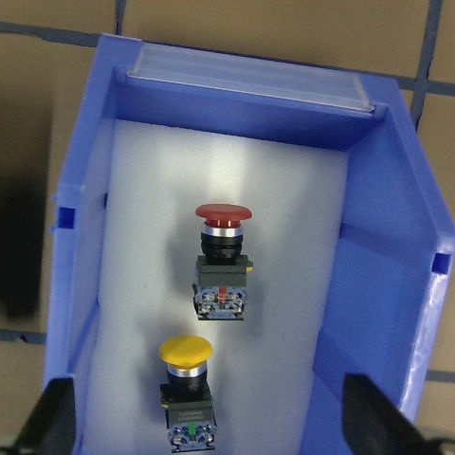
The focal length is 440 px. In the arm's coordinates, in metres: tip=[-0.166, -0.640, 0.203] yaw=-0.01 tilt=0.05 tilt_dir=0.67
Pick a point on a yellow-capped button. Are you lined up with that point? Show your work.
Yellow-capped button: at (187, 351)
Spot straight below the gripper: (180, 287)
Gap right in the image ≈ 0.002 m
Gap up in the image ≈ -0.042 m
Image right, in the arm's axes = (cos(yaw), sin(yaw)) = (cos(-0.01), sin(-0.01)) = (1.000, -0.010)
Image up, in the arm's axes = (-sin(yaw), cos(yaw)) = (0.010, 1.000)
Move = gap right × image right + gap up × image up = 0.002 × (1.000, -0.010) + (-0.042) × (0.010, 1.000) = (0.002, -0.042) m
Goal = tip + move = (-0.166, -0.640) + (0.002, -0.042) = (-0.164, -0.682) m
Length of the move = √(0.002² + (-0.042)²) = 0.042 m
Lined up (within 0.02 m)? 0.042 ≥ 0.02, so no
